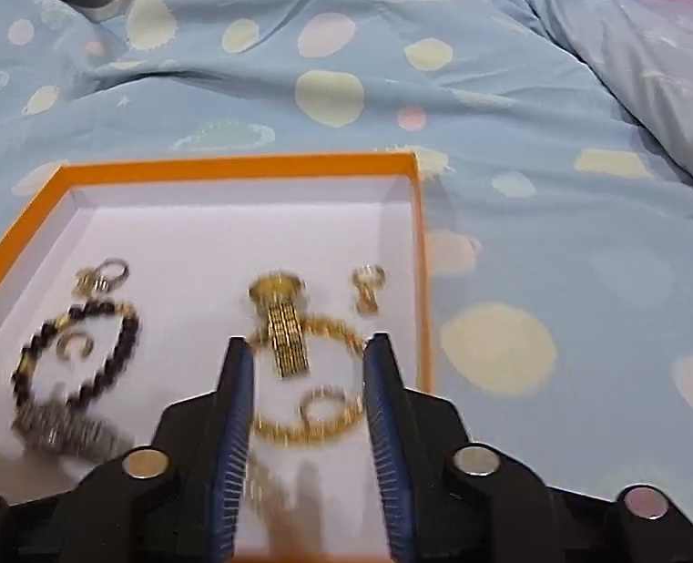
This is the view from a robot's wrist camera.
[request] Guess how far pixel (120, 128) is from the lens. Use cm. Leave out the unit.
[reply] 37.1
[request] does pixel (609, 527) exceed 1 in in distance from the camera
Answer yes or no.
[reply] yes
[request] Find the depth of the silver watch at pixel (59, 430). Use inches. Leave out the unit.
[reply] 7.3
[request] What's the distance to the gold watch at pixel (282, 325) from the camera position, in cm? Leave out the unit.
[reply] 22.9
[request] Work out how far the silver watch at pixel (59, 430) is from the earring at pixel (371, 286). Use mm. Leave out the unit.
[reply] 145
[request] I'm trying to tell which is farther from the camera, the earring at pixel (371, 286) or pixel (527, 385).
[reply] earring at pixel (371, 286)
